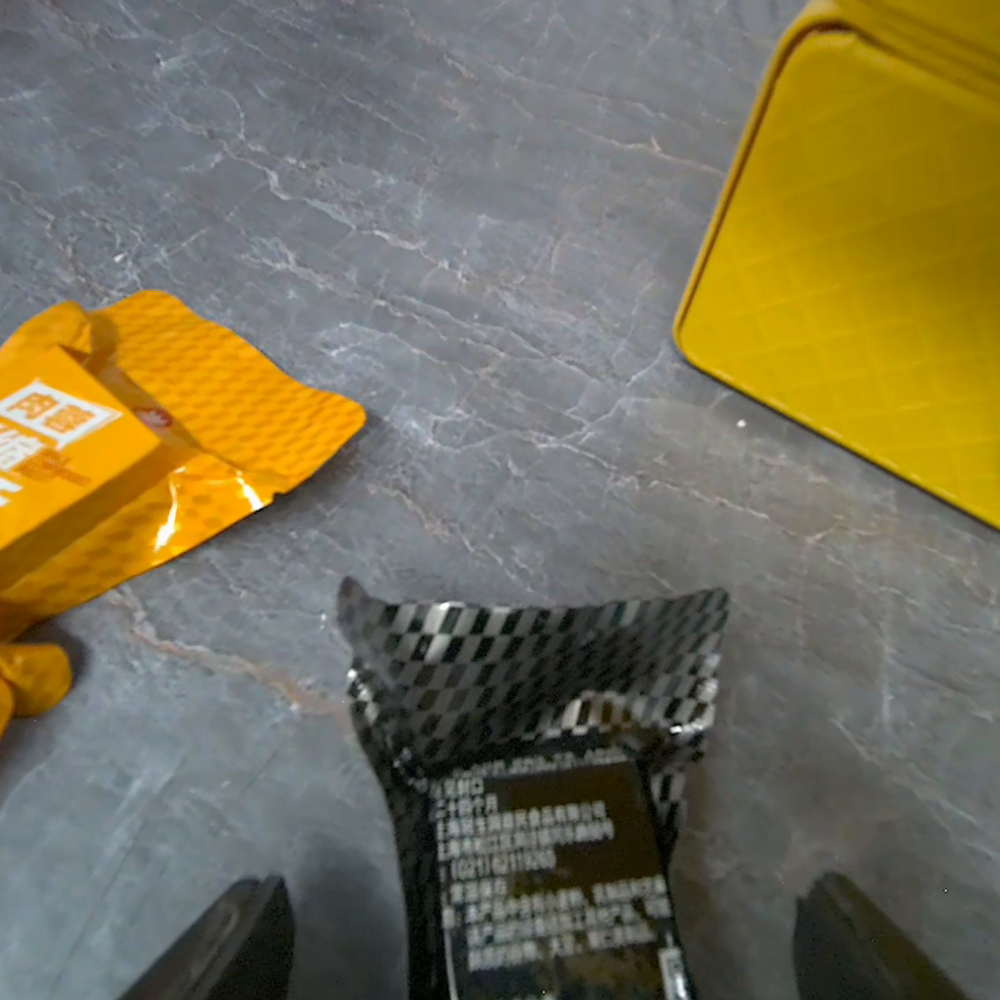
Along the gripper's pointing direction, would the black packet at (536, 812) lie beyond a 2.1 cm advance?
No
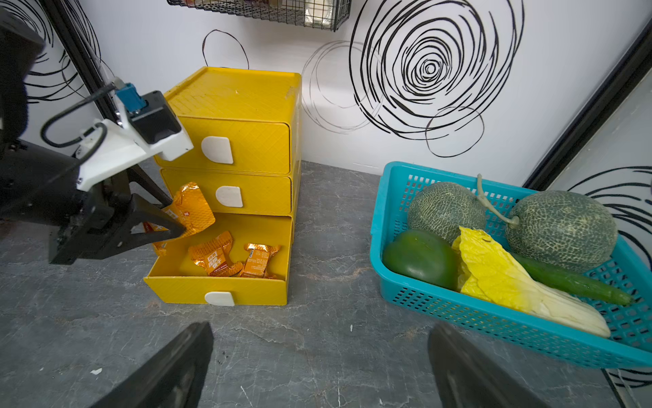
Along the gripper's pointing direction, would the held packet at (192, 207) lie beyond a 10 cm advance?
Yes
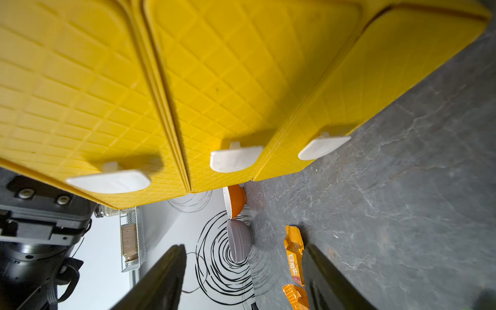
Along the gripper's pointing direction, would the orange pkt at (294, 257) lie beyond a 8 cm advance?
Yes
